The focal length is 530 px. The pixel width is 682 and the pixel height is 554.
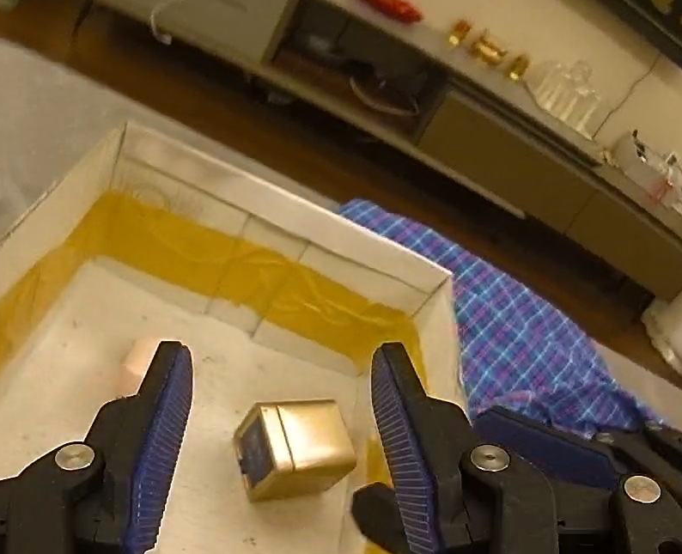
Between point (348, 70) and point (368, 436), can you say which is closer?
point (368, 436)

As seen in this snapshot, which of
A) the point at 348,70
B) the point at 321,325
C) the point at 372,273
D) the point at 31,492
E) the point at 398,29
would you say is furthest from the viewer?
the point at 348,70

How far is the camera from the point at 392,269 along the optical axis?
32.6cm

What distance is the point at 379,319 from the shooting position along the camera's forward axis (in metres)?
0.353

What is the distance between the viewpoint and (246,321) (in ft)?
1.205

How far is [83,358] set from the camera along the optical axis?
0.299m

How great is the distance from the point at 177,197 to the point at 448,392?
193mm

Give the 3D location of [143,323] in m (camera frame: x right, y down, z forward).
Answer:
(-0.132, 0.033, 0.340)

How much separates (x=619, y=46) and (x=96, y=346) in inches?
74.10

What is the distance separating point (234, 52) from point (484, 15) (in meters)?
0.839

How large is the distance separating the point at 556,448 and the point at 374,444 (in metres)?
0.178

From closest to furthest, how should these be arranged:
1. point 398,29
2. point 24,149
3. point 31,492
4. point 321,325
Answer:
point 31,492, point 321,325, point 24,149, point 398,29

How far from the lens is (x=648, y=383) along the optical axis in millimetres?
641

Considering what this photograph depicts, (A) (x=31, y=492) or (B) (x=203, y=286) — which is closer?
(A) (x=31, y=492)

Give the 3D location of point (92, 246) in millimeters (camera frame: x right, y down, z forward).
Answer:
(-163, -18, 322)

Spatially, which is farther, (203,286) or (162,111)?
(162,111)

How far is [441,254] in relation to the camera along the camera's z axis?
0.548 m

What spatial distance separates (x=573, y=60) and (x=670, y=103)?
0.448m

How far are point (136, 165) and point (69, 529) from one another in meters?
0.270

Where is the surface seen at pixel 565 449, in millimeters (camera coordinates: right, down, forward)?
(77, 59, 162)

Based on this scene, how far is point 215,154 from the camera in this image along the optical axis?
1.719 feet

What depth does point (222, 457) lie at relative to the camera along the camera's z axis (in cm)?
30.3

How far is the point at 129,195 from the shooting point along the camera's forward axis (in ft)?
1.013
